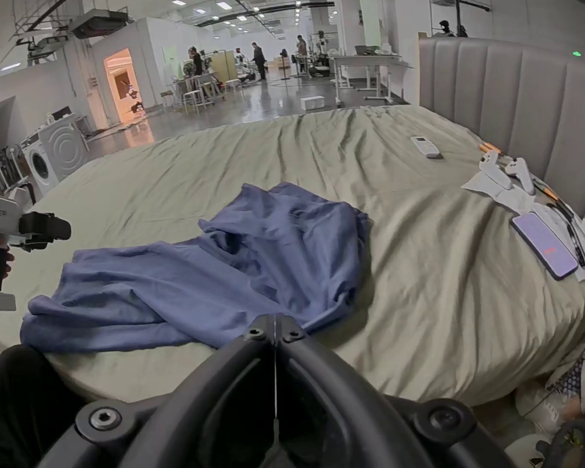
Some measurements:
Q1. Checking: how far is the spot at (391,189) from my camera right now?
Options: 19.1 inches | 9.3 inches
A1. 19.1 inches

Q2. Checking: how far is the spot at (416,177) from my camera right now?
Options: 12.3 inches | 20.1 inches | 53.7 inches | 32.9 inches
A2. 20.1 inches

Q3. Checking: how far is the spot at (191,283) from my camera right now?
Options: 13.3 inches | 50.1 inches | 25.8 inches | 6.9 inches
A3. 13.3 inches

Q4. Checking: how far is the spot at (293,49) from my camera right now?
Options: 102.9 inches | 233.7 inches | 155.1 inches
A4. 233.7 inches

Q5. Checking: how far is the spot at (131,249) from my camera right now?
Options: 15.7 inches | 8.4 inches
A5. 15.7 inches

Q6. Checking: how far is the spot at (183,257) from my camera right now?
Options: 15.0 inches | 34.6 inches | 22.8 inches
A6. 15.0 inches

